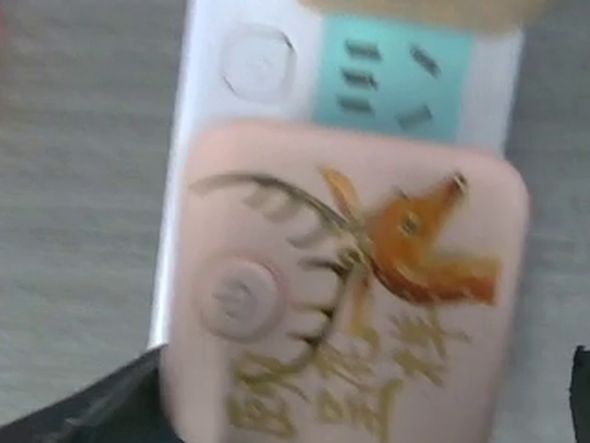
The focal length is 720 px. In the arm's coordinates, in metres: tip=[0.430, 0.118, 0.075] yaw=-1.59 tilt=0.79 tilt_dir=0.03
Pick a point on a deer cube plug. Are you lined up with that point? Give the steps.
Deer cube plug: at (348, 267)
Spot straight below the gripper: (384, 363)
Gap right in the picture ≈ -0.003 m
Gap up in the picture ≈ 0.022 m
Picture right, in the arm's axes = (cos(yaw), sin(yaw)) = (cos(-1.59), sin(-1.59)) = (-0.019, -1.000)
Picture up, in the arm's axes = (-sin(yaw), cos(yaw)) = (1.000, -0.019)
Move = gap right · picture right + gap up · picture up = -0.003 · (-0.019, -1.000) + 0.022 · (1.000, -0.019) = (0.022, 0.003) m
Goal = tip + move = (0.430, 0.118) + (0.022, 0.003) = (0.452, 0.121) m
Length of the move = √(0.022² + 0.003²) = 0.022 m
Lined up (within 0.02 m)? 0.022 ≥ 0.02, so no
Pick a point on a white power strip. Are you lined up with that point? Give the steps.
White power strip: at (254, 43)
Spot straight below the gripper: (384, 363)
Gap right in the picture ≈ -0.031 m
Gap up in the picture ≈ 0.069 m
Picture right, in the arm's axes = (cos(yaw), sin(yaw)) = (cos(-1.59), sin(-1.59)) = (-0.019, -1.000)
Picture up, in the arm's axes = (-sin(yaw), cos(yaw)) = (1.000, -0.019)
Move = gap right · picture right + gap up · picture up = -0.031 · (-0.019, -1.000) + 0.069 · (1.000, -0.019) = (0.070, 0.030) m
Goal = tip + move = (0.430, 0.118) + (0.070, 0.030) = (0.500, 0.148) m
Length of the move = √(0.070² + 0.030²) = 0.076 m
Lined up (within 0.02 m)? 0.076 ≥ 0.02, so no
